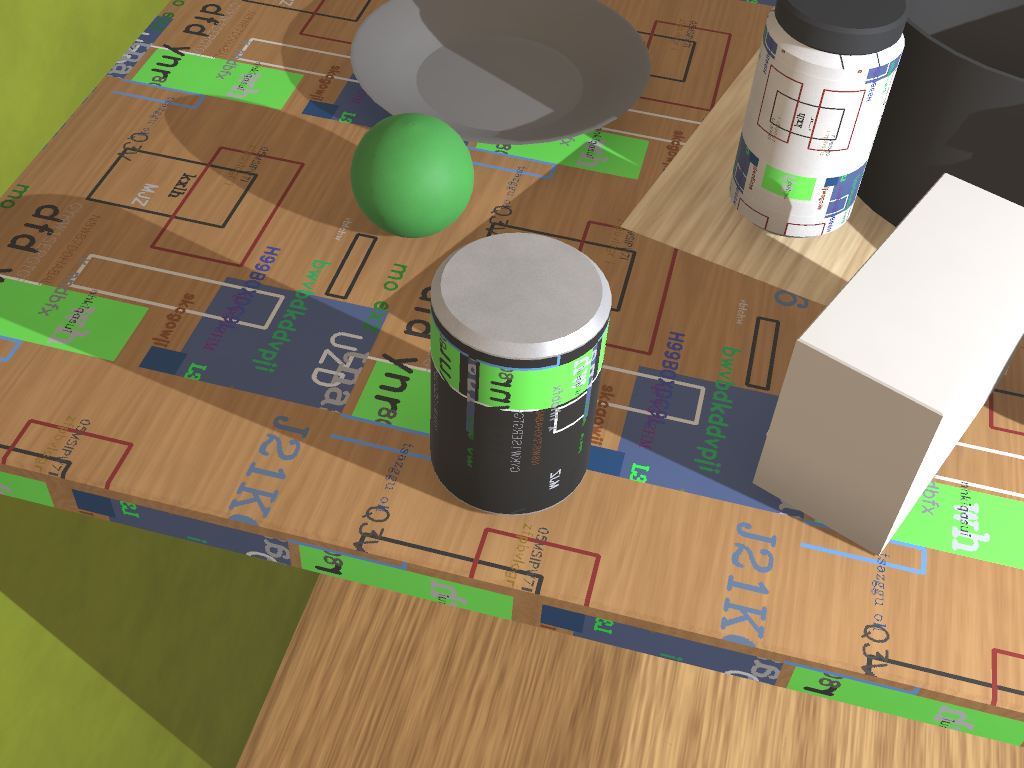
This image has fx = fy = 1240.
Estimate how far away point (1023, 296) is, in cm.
53.5
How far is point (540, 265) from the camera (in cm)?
51.4
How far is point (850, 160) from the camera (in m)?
0.663
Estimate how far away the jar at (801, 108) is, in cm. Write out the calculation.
True size ≈ 6.9 cm
Opposite edges: (749, 97), (878, 125)
Apparent size = √((878 - 749)² + (125 - 97)²) = 132 px
Depth = focal length × true size / apparent size = 1240 × 6.9 / 132 = 64.8 cm
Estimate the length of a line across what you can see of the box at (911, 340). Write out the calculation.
True size ≈ 17.4 cm
Opposite edges: (796, 507), (1008, 201)
Apparent size = √((1008 - 796)² + (507 - 201)²) = 372 px
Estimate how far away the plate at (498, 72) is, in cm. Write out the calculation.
True size ≈ 18.1 cm
Opposite edges: (354, 72), (649, 72)
Apparent size = 649 - 354 = 295 px
Depth = focal length × true size / apparent size = 1240 × 18.1 / 295 = 76.1 cm
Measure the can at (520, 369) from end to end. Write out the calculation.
True size ≈ 12.5 cm
Opposite edges: (520, 233), (520, 514)
Apparent size = 514 - 233 = 281 px
